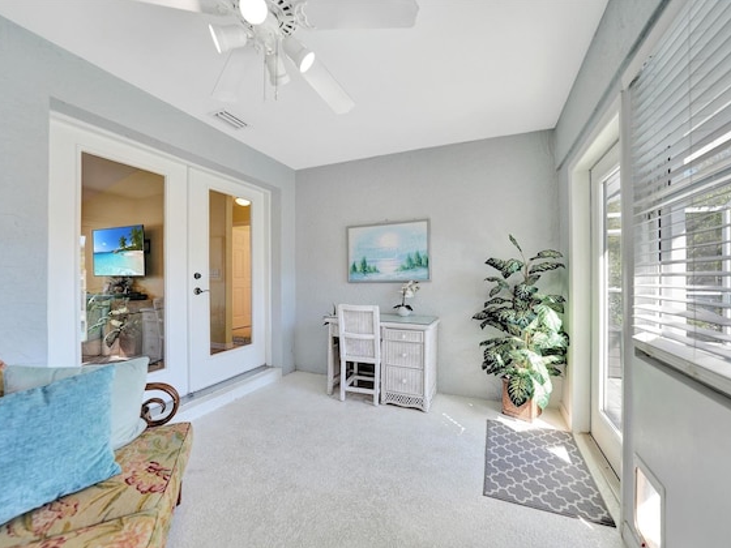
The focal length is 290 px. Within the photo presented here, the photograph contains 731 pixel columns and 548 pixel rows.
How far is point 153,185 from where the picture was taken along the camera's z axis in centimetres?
254

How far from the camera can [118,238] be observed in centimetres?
236

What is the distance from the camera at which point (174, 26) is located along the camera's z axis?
158 cm

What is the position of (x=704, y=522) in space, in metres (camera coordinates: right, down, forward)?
(0.96, 0.70, 0.76)

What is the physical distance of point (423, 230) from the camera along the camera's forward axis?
2972mm

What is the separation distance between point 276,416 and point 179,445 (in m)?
1.13

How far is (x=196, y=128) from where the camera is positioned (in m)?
2.53

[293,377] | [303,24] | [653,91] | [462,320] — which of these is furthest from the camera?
[293,377]

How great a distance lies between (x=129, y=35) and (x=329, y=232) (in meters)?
2.18

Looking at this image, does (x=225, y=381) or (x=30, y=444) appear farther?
(x=225, y=381)

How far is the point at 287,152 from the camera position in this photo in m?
3.14

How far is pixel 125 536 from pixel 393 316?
2291 millimetres

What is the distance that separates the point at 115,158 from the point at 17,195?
2.48 feet

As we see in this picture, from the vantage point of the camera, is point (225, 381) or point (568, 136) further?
point (225, 381)

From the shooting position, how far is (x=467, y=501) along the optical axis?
1.47 meters

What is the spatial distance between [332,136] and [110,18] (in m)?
1.55

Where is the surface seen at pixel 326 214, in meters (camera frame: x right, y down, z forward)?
(-0.44, -0.71, 3.50)

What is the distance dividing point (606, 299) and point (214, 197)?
3.46 m

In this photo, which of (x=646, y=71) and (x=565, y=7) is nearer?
(x=646, y=71)

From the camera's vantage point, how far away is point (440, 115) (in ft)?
7.73

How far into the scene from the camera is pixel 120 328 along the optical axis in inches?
94.7

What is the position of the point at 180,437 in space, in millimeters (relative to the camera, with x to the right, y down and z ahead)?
(-884, 791, 1448)

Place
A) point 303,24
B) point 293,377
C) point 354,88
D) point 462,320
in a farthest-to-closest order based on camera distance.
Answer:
point 293,377 → point 462,320 → point 354,88 → point 303,24
